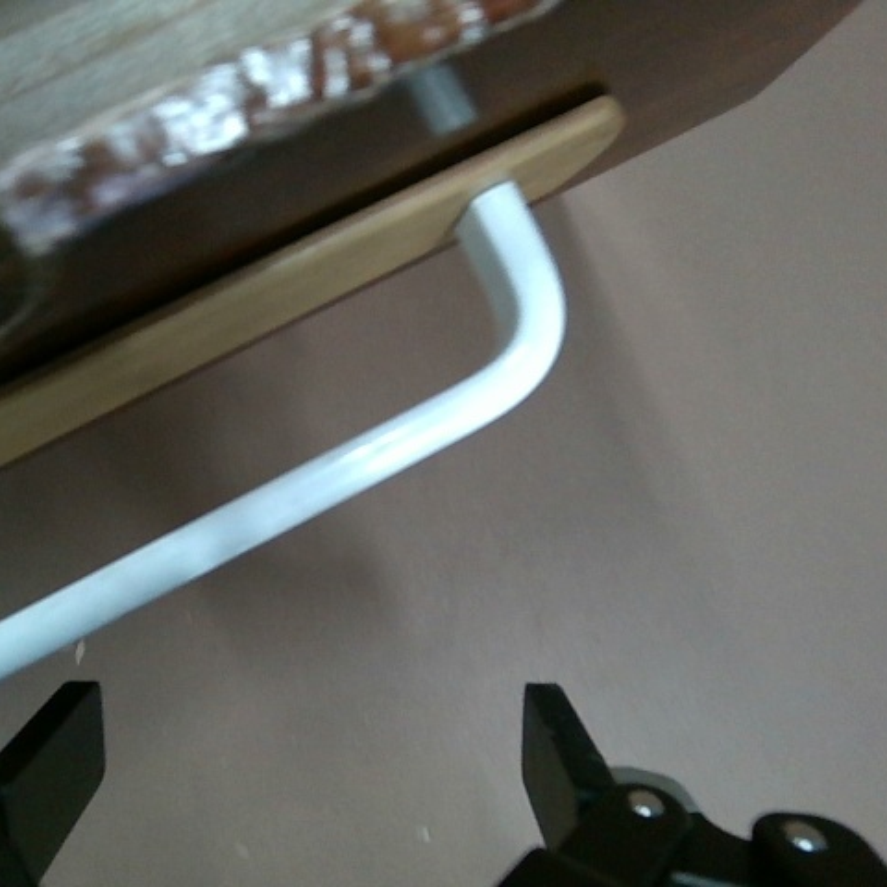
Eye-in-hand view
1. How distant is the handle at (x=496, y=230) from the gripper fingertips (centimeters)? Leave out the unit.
11.4
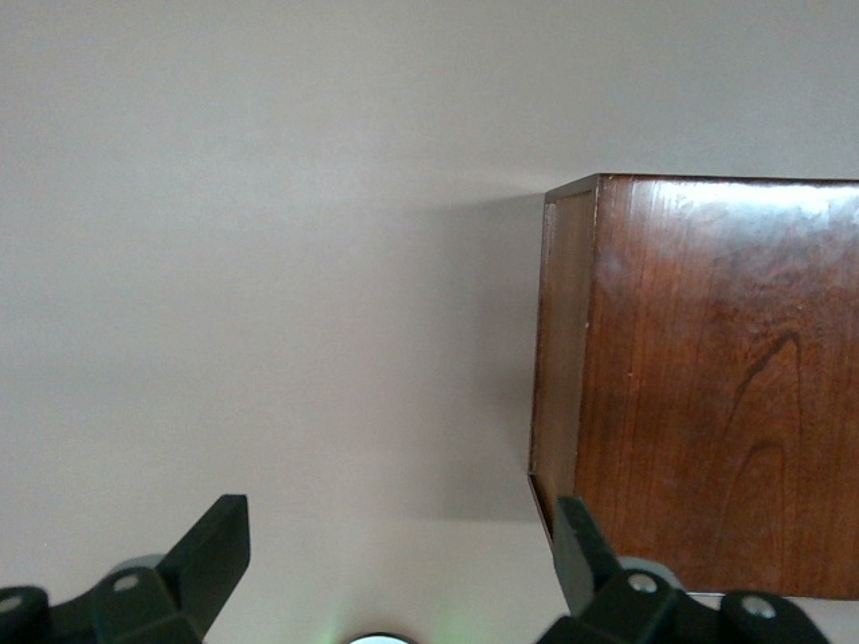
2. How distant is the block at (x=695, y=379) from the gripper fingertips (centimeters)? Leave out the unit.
32.3
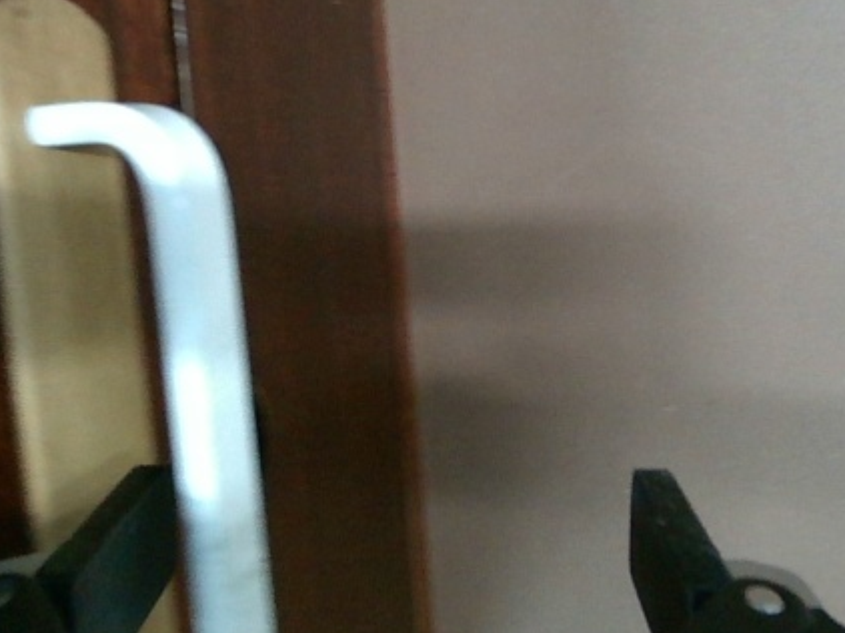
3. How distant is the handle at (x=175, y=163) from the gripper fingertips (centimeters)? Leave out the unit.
8.6
